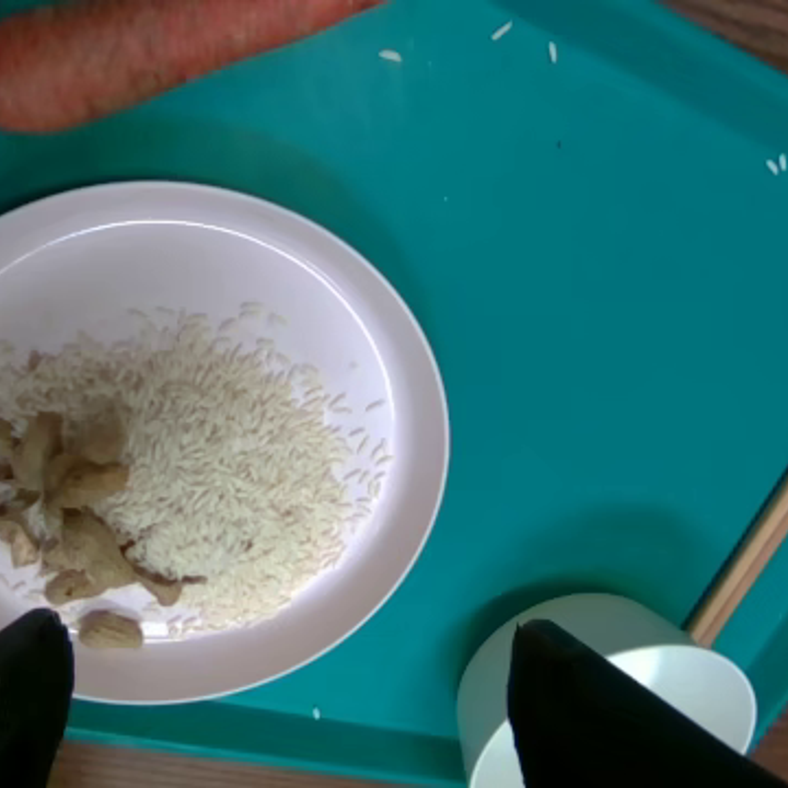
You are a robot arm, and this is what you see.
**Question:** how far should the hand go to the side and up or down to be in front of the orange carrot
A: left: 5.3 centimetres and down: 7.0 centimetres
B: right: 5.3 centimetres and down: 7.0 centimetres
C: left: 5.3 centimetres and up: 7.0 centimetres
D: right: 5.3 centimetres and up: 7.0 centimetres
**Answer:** C: left: 5.3 centimetres and up: 7.0 centimetres

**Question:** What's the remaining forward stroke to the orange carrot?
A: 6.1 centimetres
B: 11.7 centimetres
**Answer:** B: 11.7 centimetres

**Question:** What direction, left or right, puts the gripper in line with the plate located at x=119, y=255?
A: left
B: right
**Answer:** A: left

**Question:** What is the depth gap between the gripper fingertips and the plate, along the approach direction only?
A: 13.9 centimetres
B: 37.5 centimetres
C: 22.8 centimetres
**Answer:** A: 13.9 centimetres

